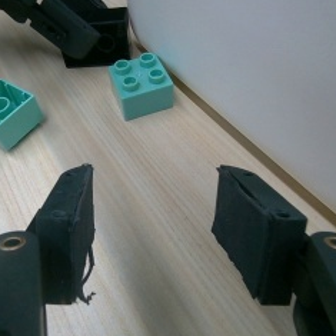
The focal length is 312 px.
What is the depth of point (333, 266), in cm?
6.0
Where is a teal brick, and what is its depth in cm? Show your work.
Position in the image: (142, 86)
Opposite edges: (115, 93), (169, 76)
Size in the image = sqrt((169 - 115)^2 + (93 - 76)^2) = 57 px
Physical size: about 3.3 cm
Distance from the camera = focal length * physical size / size in the image = 312 * 3.3 / 57 = 18.1 cm
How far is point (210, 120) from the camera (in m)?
0.184
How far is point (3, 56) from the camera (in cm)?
24.4
